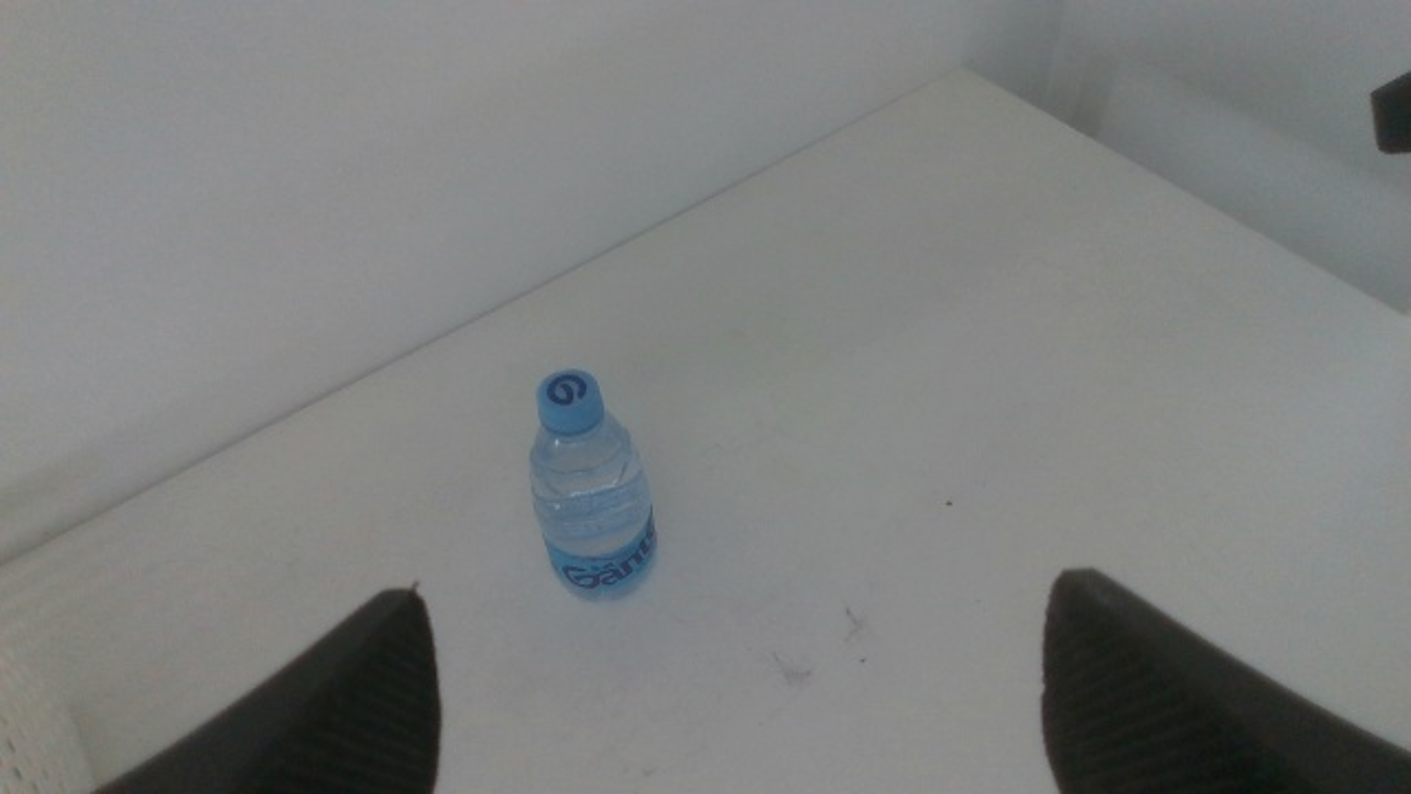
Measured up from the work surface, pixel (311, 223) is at 139 mm.
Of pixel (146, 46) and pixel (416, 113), pixel (416, 113) is lower.
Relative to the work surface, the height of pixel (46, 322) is 156 mm.
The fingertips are 424 mm off the work surface.
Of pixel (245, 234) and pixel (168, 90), pixel (245, 234) is lower.
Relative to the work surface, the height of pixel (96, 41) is 291 mm.
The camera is 536 mm above the work surface.
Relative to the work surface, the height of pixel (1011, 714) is 0 mm.
